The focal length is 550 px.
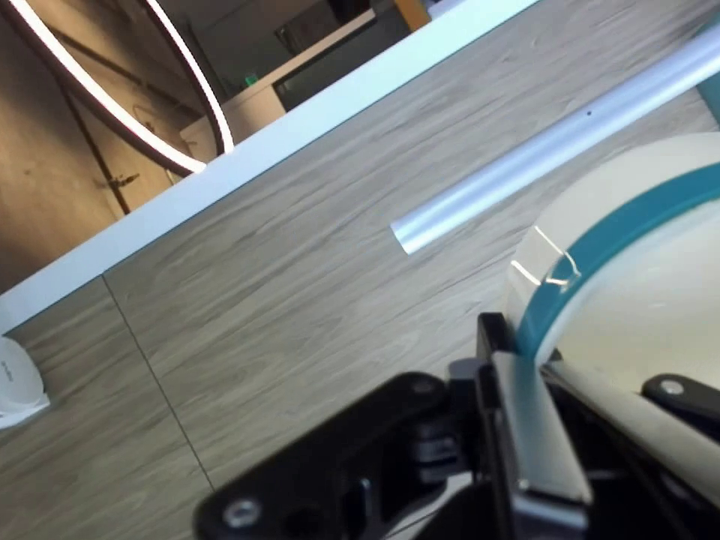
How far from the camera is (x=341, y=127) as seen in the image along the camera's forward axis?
5.040 ft

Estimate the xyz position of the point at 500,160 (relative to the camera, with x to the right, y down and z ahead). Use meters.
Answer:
(0.091, -0.071, 0.351)

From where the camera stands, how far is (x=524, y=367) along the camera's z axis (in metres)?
0.124

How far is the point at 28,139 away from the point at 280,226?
256.3cm

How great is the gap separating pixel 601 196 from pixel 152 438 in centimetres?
176.0

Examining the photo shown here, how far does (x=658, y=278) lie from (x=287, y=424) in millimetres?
1507

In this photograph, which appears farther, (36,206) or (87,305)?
(36,206)

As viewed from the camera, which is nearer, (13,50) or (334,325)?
(334,325)

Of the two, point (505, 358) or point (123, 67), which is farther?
point (123, 67)

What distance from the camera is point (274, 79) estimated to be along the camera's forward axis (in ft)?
14.859

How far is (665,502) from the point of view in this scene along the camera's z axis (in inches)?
3.30

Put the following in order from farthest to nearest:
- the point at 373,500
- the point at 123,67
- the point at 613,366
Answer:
the point at 123,67, the point at 613,366, the point at 373,500

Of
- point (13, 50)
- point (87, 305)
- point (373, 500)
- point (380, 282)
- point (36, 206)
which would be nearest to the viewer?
point (373, 500)

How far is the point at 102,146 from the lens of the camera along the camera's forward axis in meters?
4.013

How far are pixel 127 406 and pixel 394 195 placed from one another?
1.009m

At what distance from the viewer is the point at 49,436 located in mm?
1762

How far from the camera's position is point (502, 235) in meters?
1.448

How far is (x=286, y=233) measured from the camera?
1573 mm

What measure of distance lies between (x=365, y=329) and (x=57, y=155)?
2.858 meters

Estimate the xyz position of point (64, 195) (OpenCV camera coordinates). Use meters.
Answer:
(-1.741, -0.443, 3.449)

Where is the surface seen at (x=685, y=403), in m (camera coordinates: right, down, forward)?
(0.069, 0.028, 0.111)

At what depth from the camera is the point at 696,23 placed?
4.435 feet

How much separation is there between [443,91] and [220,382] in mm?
1038
